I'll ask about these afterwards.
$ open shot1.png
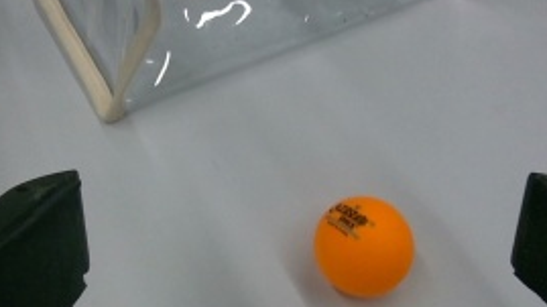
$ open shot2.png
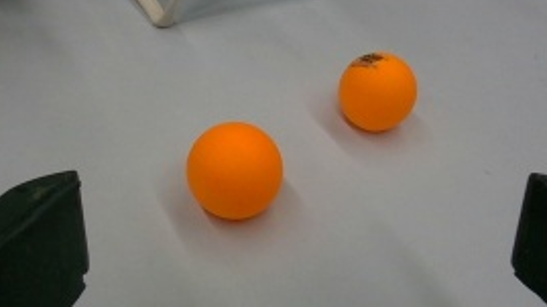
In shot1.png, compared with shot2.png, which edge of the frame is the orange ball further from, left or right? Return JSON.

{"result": "left"}

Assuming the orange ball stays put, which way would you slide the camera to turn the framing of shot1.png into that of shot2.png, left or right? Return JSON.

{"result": "right"}

